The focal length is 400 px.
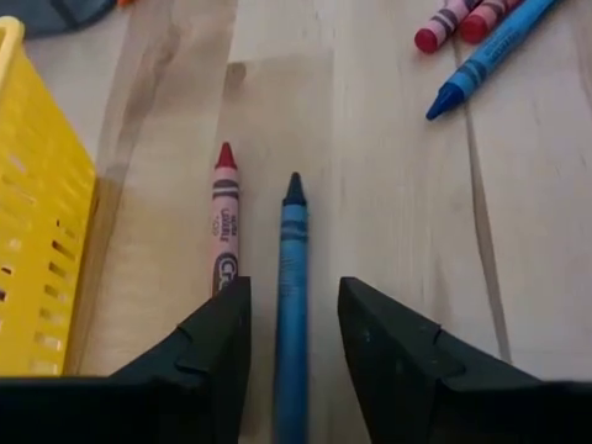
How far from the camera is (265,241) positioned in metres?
0.124

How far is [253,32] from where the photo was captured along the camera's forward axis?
6.68 inches

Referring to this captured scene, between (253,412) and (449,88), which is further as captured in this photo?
(449,88)

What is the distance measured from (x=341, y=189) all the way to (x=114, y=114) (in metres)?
0.105

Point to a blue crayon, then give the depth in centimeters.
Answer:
[292,296], 10.9 centimeters

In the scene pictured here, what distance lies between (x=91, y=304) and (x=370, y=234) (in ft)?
0.302

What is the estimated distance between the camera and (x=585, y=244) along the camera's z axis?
0.353 feet

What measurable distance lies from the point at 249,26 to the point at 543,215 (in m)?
0.134

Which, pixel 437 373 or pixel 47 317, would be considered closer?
pixel 437 373

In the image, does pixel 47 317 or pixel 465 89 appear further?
pixel 465 89

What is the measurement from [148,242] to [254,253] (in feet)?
0.127

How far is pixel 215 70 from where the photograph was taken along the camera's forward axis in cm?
16.4

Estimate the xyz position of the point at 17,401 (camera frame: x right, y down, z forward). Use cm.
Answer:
(-2.4, 1.6, 3.2)

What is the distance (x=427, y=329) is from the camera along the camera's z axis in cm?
7.7

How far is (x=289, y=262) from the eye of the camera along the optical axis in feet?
0.372

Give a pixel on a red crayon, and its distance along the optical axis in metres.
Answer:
[222,232], 0.123 metres

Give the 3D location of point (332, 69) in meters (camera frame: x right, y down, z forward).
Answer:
(0.013, -0.057, 0.151)

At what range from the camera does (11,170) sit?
0.318 ft

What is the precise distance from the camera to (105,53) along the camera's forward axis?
0.185 m
